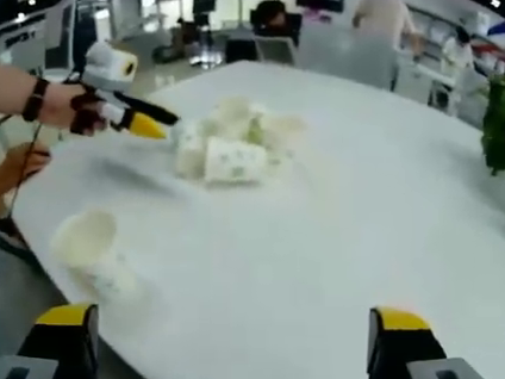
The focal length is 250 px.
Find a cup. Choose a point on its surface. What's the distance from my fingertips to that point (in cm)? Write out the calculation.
Where the fingertips would meet: pixel (250, 301), depth ≈ 12.8 cm
Cup: pixel (232, 161), depth ≈ 34.9 cm
Ahead = object depth - fingertip depth = 34.9 - 12.8 = 22.1 cm
Right of the fingertips ≈ -0.6 cm
Down from the fingertips ≈ -10.6 cm
Distance = √(ahead² + right² + down²) = √(22.1² + (-0.6)² + (-10.6)²) = 24.5 cm
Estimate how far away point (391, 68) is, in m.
0.866
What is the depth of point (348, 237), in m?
0.299
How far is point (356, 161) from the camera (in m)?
0.437
